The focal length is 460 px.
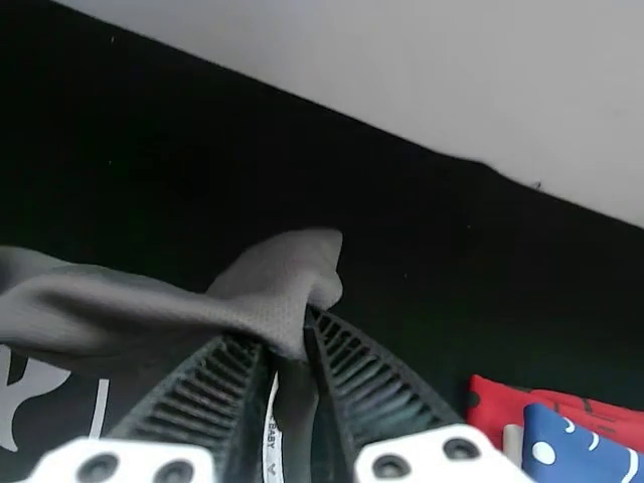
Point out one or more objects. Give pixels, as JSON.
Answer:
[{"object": "grey shirt", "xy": [273, 273]}]

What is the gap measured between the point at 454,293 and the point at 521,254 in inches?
2.53

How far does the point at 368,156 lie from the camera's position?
337mm

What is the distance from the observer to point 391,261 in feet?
1.008

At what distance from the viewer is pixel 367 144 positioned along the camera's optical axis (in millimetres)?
341

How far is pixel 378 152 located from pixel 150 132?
0.532 feet

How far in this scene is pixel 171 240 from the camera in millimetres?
286

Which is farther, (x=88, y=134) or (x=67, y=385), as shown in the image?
(x=88, y=134)

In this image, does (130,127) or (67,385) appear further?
(130,127)

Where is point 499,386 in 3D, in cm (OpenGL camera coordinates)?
(10.9, -9.1, -27.6)

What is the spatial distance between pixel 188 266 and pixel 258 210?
0.058m

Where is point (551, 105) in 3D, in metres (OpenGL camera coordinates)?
(0.150, 0.083, -0.294)

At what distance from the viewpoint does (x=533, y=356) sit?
0.984 feet

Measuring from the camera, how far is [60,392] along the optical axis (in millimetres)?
239

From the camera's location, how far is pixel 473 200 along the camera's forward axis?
0.338 metres

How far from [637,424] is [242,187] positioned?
0.953 ft

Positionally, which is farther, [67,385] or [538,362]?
[538,362]

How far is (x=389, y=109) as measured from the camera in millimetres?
341
